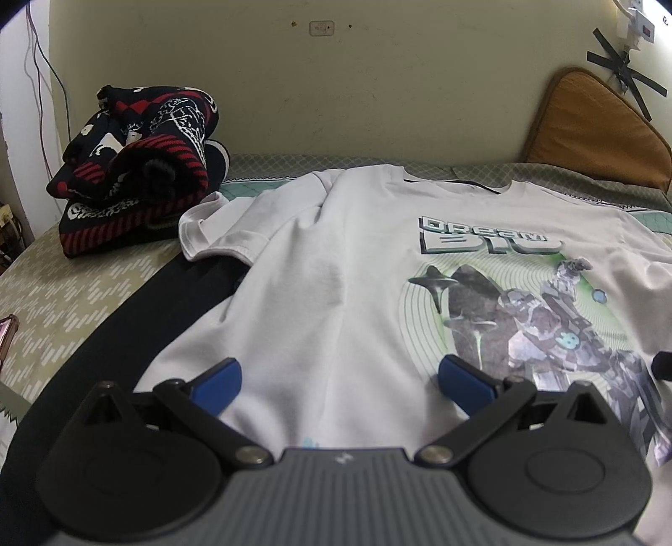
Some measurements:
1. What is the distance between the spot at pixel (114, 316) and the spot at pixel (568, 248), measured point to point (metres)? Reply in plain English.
The vector from the spot at pixel (114, 316) to the spot at pixel (568, 248) has a length of 0.377 m.
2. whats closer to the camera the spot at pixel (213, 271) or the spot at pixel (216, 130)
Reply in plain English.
Checking the spot at pixel (213, 271) against the spot at pixel (216, 130), the one with less depth is the spot at pixel (213, 271).
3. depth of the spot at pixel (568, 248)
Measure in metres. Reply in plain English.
The distance from the camera to the spot at pixel (568, 248) is 0.234 m.
